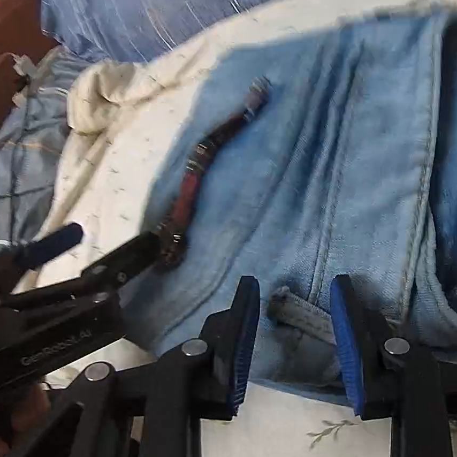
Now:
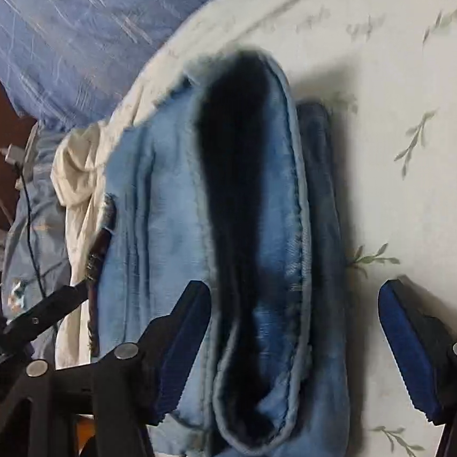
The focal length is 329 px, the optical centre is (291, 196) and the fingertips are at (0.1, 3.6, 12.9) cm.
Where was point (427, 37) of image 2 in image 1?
out of view
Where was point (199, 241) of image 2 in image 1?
[424, 124]
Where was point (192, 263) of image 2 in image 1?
[409, 143]
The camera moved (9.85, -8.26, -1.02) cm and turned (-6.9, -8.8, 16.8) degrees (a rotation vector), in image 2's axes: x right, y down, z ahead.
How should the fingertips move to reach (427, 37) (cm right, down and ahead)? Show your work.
Same point in image 1: out of view, so can't triangulate
Depth ≈ 12.1 cm
Right of the camera ≈ 5.9 cm
Down from the camera ≈ -6.9 cm
Offset = (right, down, depth) - fingertips = (5.9, -6.9, 12.1) - (0.1, 3.6, 12.9) = (5.8, -10.5, -0.8) cm
Would the fingertips close on that exact spot? no
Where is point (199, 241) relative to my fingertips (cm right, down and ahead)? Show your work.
Same point in image 1: (424, 124)
Lens distortion: noticeable, but triangulation still works here
Without the rotation = (424, 124) rotated by (6.9, 8.8, -16.8) degrees = (457, 26)
Shift in x = 457 - 199 = 258 px
Pixels from centre = 457 - 291 = 166 px
Depth = (focal length × move right - pixels from centre × move ahead) / shift = (329 × 9.85 - 166 × (-1.02)) / 258 = (3240.65 - (-169.32)) / 258 = 3409.97 / 258 = 13.2 cm
Right of the camera = (x - centre x) × depth / focal length = (199 - 291) × 13.2 / 329 = -3.7 cm
Down from the camera = (y - centre y) × depth / focal length = (241 - 196) × 13.2 / 329 = 1.8 cm
Offset = (right, down, depth) - fingertips = (-3.7, 1.8, 13.2) - (0.1, 3.6, 12.9) = (-3.8, -1.8, 0.3) cm
Would the fingertips close on that exact spot? maybe
